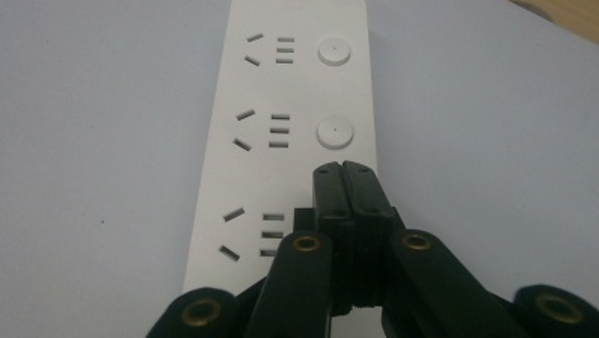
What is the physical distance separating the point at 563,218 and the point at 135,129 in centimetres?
21.5

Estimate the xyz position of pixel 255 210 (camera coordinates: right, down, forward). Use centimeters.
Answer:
(-1.6, 1.5, 11.8)

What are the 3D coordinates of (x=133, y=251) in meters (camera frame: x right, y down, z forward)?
(-0.072, 0.036, 0.143)

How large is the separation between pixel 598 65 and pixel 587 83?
18 millimetres

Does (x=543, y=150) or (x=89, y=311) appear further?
(x=543, y=150)

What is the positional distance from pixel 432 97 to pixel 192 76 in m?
0.13

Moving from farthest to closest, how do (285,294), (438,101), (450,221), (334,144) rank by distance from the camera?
(438,101), (450,221), (334,144), (285,294)

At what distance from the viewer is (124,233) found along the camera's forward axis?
0.15 meters

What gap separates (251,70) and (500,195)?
13.2 cm

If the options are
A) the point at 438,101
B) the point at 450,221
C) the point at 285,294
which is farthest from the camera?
the point at 438,101

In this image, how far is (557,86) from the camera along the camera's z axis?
185 millimetres

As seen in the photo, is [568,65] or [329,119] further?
[568,65]

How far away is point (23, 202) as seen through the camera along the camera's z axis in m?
0.15

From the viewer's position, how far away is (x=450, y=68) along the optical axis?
0.19 meters

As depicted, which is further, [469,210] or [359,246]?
[469,210]

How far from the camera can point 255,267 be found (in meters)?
0.11

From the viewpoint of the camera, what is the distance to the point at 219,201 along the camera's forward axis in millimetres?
120

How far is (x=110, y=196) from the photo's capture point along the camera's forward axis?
0.501ft

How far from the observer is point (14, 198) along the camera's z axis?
15.1 cm

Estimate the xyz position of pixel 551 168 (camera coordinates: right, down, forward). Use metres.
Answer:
(0.129, 0.000, 0.164)

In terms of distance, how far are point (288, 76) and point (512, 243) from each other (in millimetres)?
127

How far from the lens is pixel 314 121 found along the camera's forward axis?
134mm

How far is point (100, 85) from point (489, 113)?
0.21 meters
